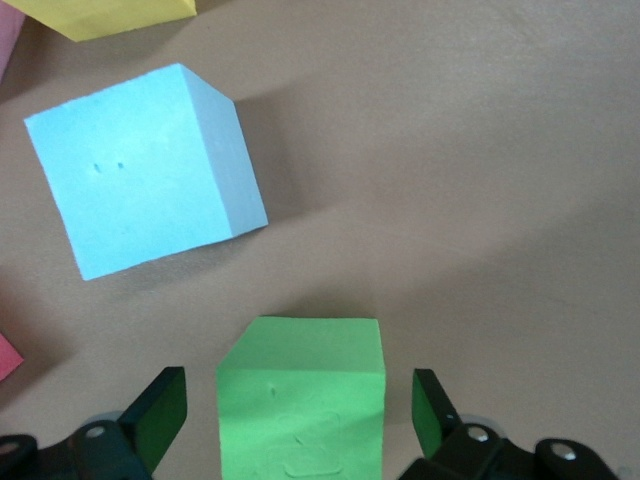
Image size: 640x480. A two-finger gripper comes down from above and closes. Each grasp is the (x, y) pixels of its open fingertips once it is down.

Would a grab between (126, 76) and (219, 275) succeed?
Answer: Yes

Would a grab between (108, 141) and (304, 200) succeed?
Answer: No

